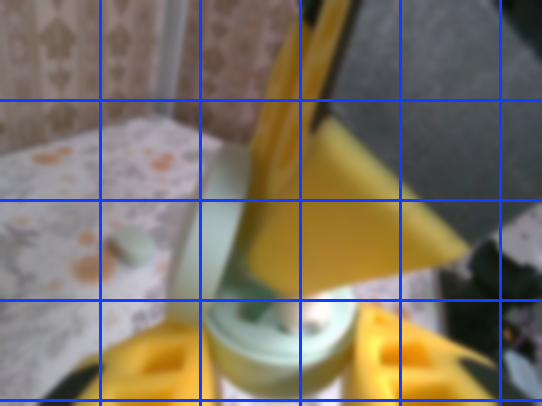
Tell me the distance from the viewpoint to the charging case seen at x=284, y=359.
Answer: 0.066 meters.
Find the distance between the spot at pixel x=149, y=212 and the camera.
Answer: 0.497 meters.
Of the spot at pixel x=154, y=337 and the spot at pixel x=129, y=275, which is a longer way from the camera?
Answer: The spot at pixel x=129, y=275.
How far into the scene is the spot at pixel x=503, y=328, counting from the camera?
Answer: 0.489 meters.
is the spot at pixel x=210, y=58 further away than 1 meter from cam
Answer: Nope.
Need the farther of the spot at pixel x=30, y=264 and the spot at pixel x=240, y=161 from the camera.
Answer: The spot at pixel x=30, y=264.
